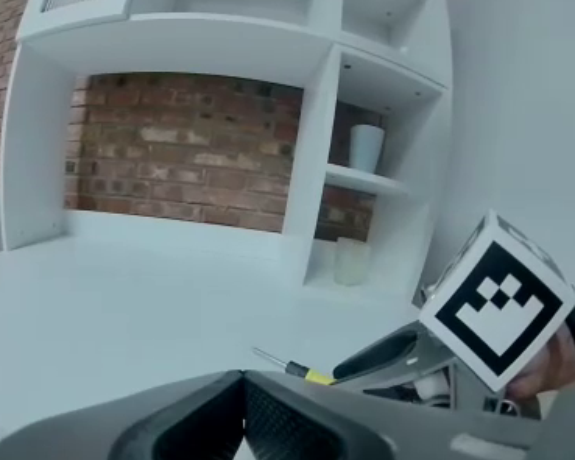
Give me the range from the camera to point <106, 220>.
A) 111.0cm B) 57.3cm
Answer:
B
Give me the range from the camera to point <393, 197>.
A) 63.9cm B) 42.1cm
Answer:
A
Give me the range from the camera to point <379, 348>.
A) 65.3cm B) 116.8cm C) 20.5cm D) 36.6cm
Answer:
C
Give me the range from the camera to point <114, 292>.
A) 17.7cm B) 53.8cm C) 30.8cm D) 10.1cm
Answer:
C
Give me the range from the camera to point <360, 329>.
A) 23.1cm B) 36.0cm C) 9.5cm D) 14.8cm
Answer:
B
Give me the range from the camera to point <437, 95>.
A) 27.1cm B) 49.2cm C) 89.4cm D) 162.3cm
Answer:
B
